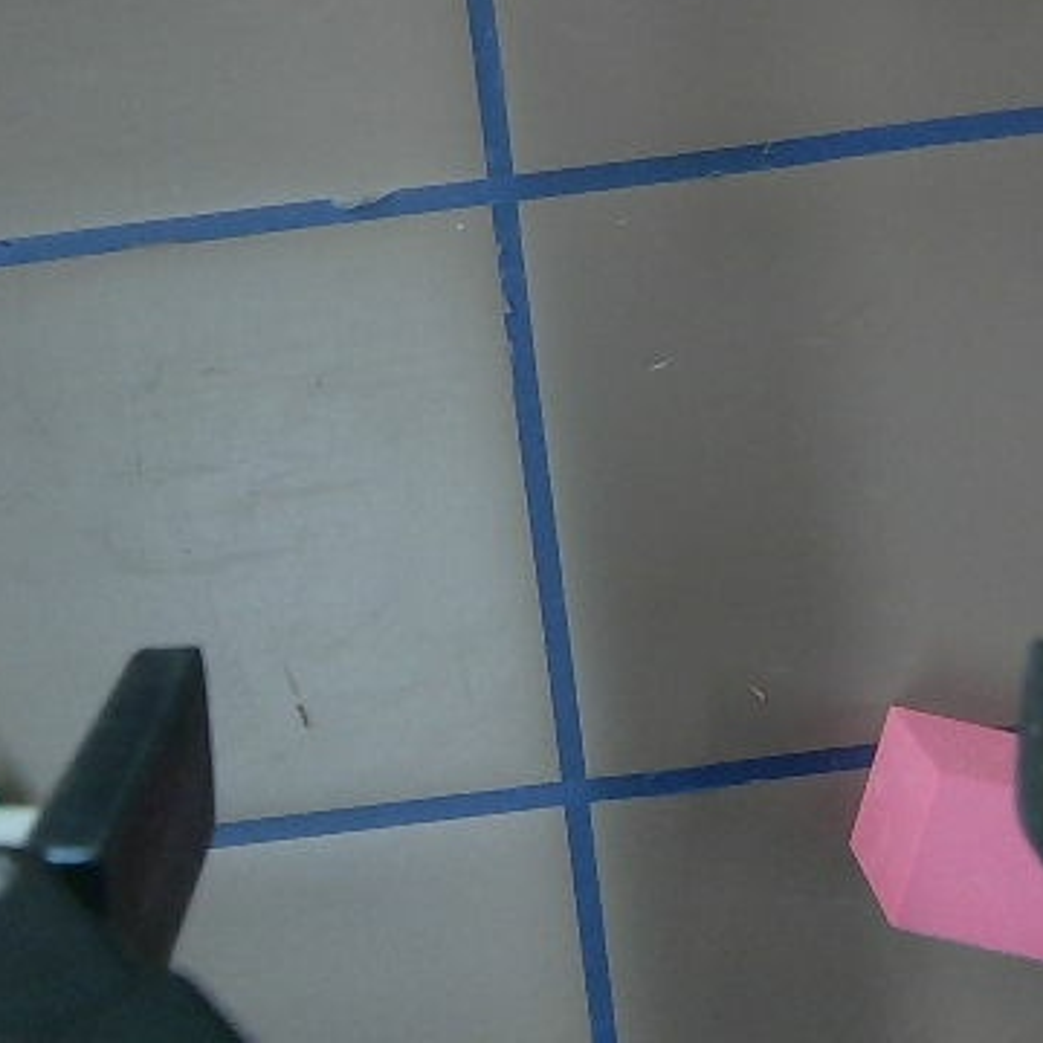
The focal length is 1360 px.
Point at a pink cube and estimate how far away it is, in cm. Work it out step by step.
Location: (945, 856)
Edge pixels: (946, 936), (993, 730)
Size in pixels = sqrt((993 - 946)**2 + (936 - 730)**2) = 211 px
Actual size ~ 7.9 cm
Depth = focal length * actual size / size in pixels = 1360 * 7.9 / 211 = 50.9 cm
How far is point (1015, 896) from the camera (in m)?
0.468
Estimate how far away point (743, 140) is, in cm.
50.2
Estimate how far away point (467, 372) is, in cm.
51.2
